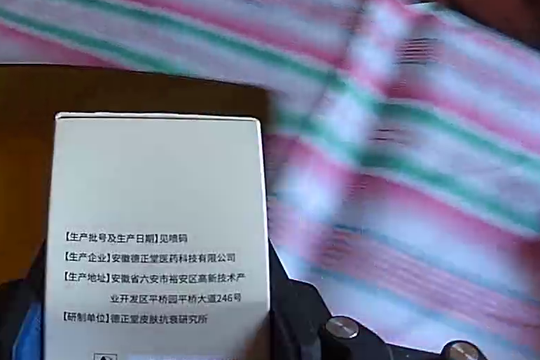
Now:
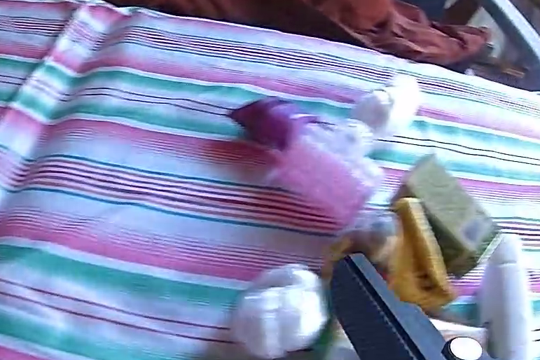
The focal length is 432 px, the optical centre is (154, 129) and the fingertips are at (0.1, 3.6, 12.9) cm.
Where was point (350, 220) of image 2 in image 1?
out of view
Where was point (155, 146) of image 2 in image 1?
[464, 235]
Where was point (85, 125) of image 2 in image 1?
[394, 190]
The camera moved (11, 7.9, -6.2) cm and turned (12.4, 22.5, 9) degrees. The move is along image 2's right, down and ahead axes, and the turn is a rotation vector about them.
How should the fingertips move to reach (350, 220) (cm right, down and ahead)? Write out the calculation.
In image 1: out of view, so can't triangulate
Depth ≈ 25.5 cm
Right of the camera ≈ 12.7 cm
Down from the camera ≈ 5.9 cm
From the fingertips = (right, down, depth) - fingertips = (12.7, 5.9, 25.5) - (0.1, 3.6, 12.9) = (12.6, 2.3, 12.6) cm
Between the fingers? no
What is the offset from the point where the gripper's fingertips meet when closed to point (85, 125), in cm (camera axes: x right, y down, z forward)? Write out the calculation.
In image 1: (394, 190)
Lens distortion: too large to triangulate
Depth ≈ 32.6 cm
Right of the camera = (x - centre x) * depth / focal length = (85 - 154) * 32.6 / 432 = -5.2 cm
Down from the camera = (y - centre y) * depth / focal length = (125 - 129) * 32.6 / 432 = -0.3 cm
From the fingertips = (right, down, depth) - fingertips = (-5.2, -0.3, 32.6) - (0.1, 3.6, 12.9) = (-5.3, -3.9, 19.7) cm
Between the fingers? no
